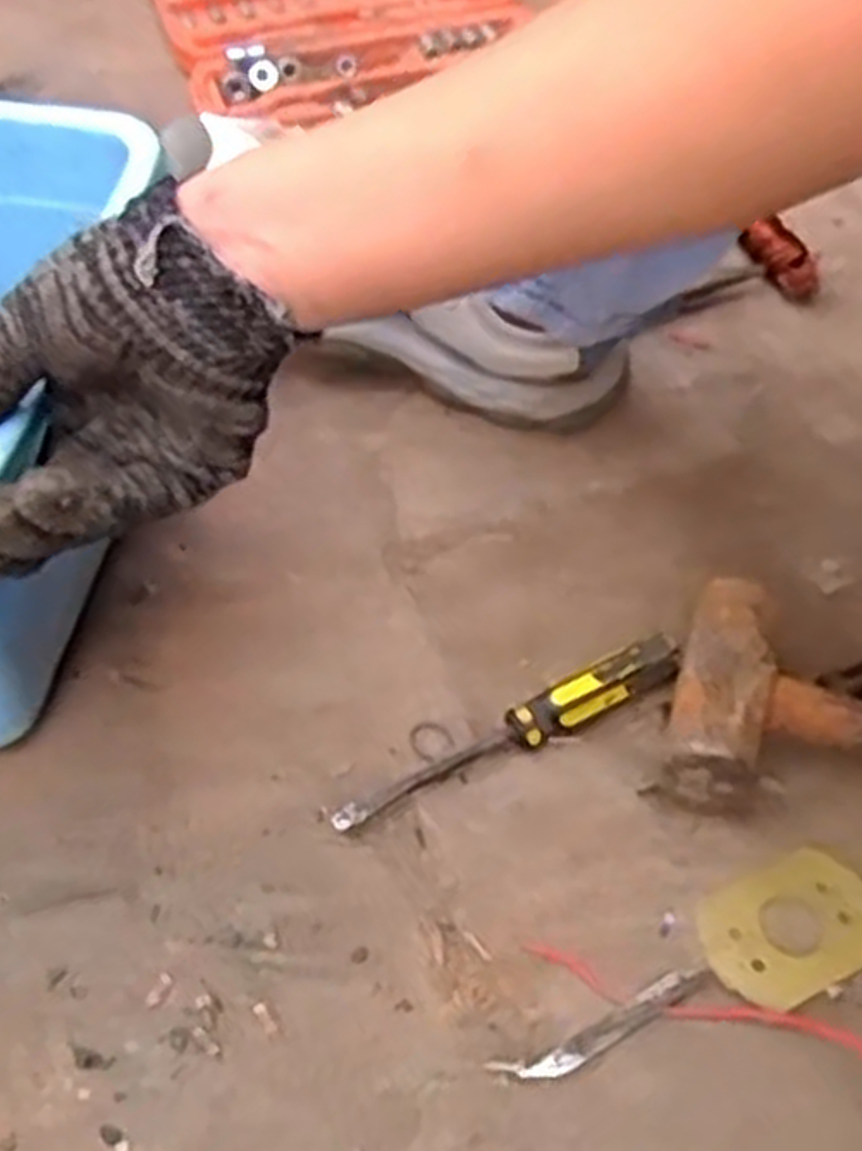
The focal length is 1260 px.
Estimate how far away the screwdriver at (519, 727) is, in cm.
53.5
